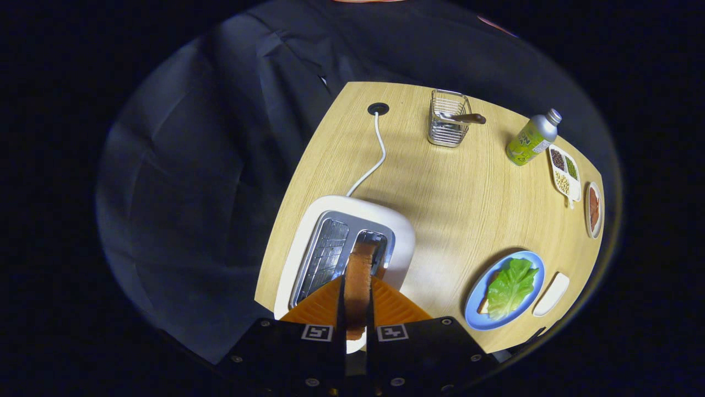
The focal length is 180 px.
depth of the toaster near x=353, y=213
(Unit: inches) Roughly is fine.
8 inches
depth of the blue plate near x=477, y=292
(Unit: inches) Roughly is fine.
10 inches
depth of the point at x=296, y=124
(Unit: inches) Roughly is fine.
28 inches
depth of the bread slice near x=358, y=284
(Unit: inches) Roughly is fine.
4 inches
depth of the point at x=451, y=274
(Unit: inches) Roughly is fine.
11 inches
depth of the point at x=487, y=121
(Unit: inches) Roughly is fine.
13 inches
